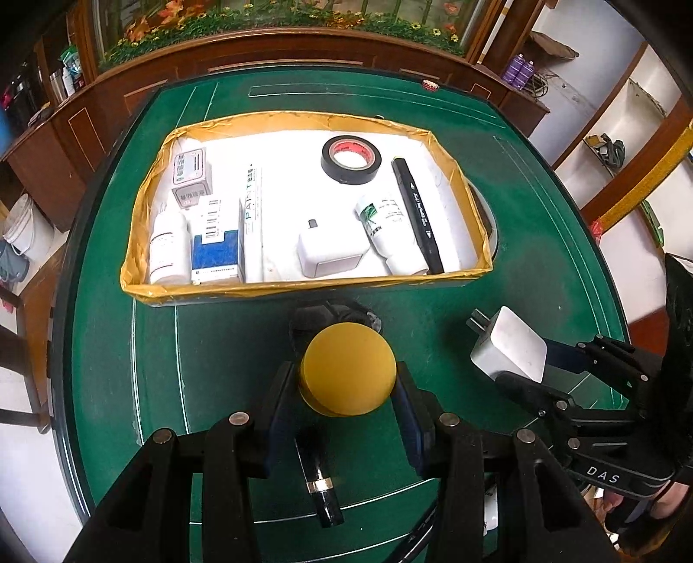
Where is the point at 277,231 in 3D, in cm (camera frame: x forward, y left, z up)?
(21.9, 5.6, 5.7)

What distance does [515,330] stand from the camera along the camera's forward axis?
0.148m

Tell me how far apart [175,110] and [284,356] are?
43.1 cm

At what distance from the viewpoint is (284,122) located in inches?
8.97

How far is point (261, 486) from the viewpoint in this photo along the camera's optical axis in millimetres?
147

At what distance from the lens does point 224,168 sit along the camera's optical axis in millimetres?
230

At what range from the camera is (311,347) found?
0.105m

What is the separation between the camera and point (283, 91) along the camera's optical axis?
33.4cm

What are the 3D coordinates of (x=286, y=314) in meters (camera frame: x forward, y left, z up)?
(0.199, 0.043, -0.013)

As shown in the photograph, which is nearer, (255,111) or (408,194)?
(408,194)

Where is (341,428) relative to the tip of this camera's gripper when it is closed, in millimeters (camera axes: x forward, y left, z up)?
(44, 1, -58)

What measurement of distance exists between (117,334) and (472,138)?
56.9 centimetres

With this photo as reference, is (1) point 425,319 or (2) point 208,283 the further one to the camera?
(1) point 425,319

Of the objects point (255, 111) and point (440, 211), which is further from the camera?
point (255, 111)

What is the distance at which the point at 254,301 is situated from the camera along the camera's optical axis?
0.199 meters

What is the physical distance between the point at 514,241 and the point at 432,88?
421 mm

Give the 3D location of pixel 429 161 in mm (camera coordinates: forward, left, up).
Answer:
(265, -100, 157)

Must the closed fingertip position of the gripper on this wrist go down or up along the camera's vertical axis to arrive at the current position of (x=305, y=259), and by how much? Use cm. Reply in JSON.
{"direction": "up", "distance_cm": 6.2}

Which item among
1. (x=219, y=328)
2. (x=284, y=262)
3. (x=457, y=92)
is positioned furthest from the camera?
(x=457, y=92)

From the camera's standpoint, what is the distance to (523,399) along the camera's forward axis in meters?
0.122

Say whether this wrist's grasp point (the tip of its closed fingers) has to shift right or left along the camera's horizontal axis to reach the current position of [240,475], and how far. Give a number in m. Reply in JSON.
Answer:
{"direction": "left", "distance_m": 0.026}

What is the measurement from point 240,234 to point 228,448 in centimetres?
16.0

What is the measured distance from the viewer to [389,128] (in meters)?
0.249

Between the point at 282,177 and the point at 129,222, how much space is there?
0.172m

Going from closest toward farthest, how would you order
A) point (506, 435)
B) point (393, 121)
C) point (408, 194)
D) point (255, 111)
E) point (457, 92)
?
point (506, 435) → point (408, 194) → point (255, 111) → point (393, 121) → point (457, 92)

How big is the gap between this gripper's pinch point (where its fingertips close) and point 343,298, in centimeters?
6.7

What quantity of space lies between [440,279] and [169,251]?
20.2cm
